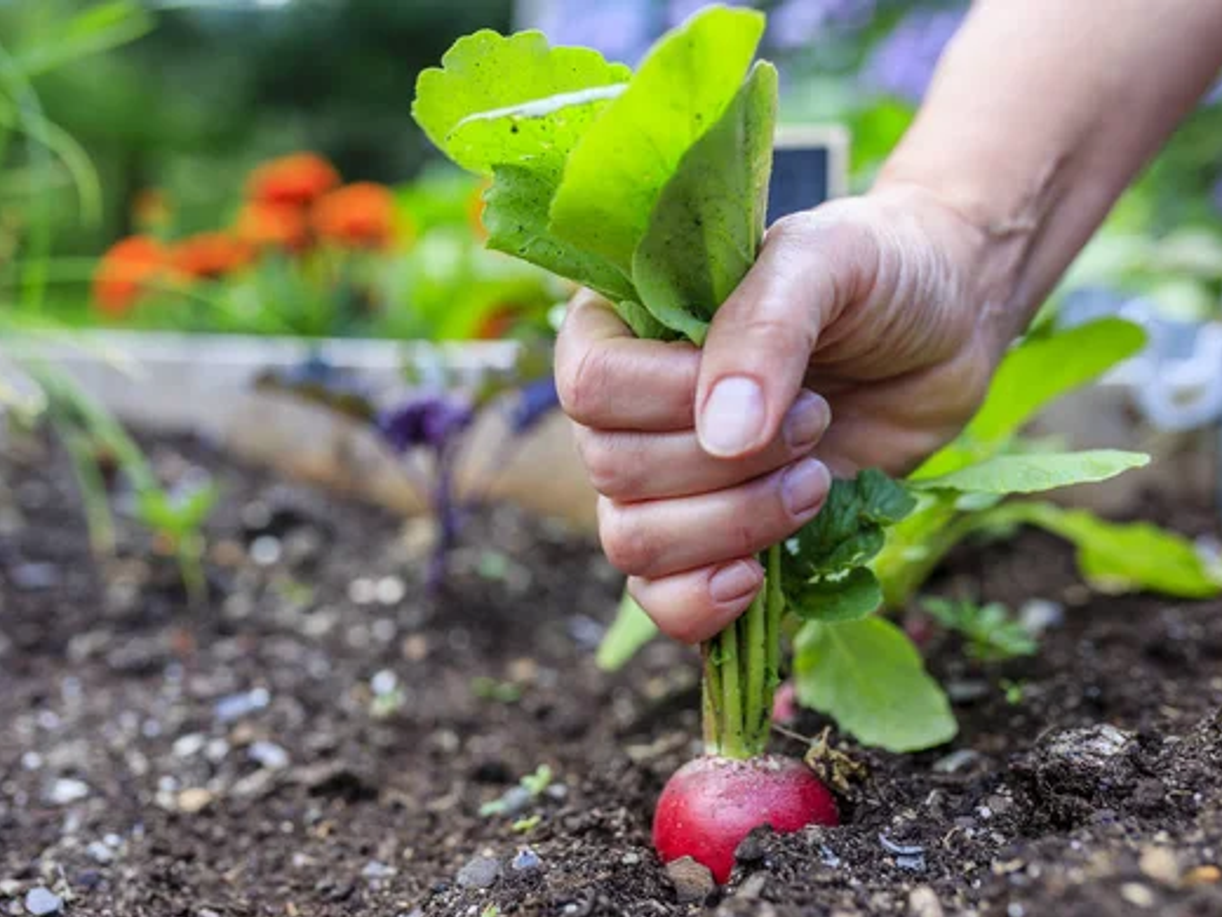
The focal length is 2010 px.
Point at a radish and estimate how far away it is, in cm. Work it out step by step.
Pixel: (739, 751)
Edge pixels: (717, 882), (776, 546)
Apparent span = sqrt((776 - 717)^2 + (882 - 546)^2) = 341 px
True span ≈ 7.1 cm
Depth = focal length * true span / apparent span = 2010 * 7.1 / 341 = 41.9 cm
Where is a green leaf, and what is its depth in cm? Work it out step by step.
Pixel: (710, 215)
Edge pixels: (668, 325), (769, 67)
Apparent span = sqrt((769 - 668)^2 + (325 - 67)^2) = 277 px
True span ≈ 5.2 cm
Depth = focal length * true span / apparent span = 2010 * 5.2 / 277 = 37.7 cm
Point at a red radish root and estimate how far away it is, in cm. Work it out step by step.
Pixel: (734, 807)
Edge pixels: (652, 828), (826, 786)
Apparent span = sqrt((826 - 652)^2 + (828 - 786)^2) = 179 px
True span ≈ 3.7 cm
Depth = focal length * true span / apparent span = 2010 * 3.7 / 179 = 41.5 cm
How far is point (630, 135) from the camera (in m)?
0.357
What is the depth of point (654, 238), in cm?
37.6
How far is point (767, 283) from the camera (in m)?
0.377
